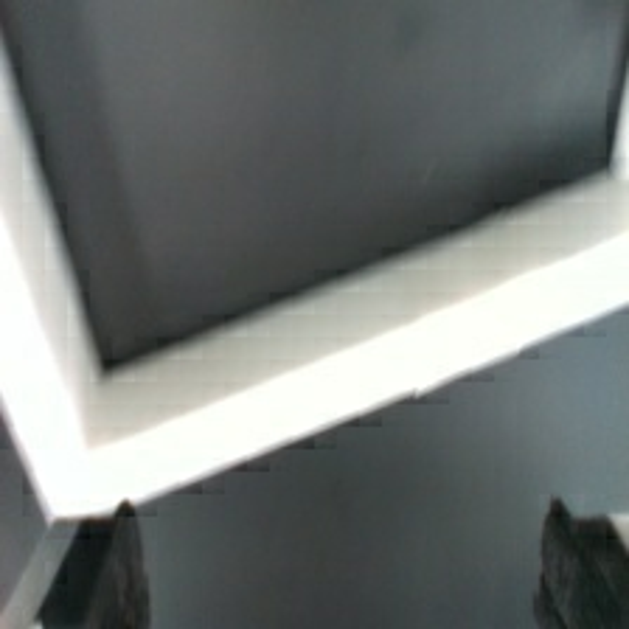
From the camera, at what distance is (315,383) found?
8.06 inches

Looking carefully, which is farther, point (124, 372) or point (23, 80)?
point (124, 372)

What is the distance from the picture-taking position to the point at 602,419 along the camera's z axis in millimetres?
279

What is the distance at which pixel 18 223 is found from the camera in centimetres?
18.0

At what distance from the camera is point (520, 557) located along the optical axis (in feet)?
1.015

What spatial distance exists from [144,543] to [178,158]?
13.5 centimetres

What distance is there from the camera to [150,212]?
195 millimetres

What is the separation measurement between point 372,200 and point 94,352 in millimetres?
138

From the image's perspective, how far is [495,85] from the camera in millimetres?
200

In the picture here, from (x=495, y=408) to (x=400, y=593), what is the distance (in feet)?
0.326

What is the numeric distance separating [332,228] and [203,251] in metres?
0.060

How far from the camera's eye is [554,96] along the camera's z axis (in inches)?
8.10

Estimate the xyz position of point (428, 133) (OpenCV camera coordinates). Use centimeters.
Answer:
(5.0, -4.5, 20.2)

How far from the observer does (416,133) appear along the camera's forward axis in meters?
0.201

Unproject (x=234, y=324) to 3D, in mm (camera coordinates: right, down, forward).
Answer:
(-42, 4, 219)

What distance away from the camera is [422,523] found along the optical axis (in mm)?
285

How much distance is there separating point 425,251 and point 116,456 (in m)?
0.156

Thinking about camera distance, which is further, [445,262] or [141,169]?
[445,262]

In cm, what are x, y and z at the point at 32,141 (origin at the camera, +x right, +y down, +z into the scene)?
(-11.5, -3.8, 17.8)

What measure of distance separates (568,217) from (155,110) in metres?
0.196
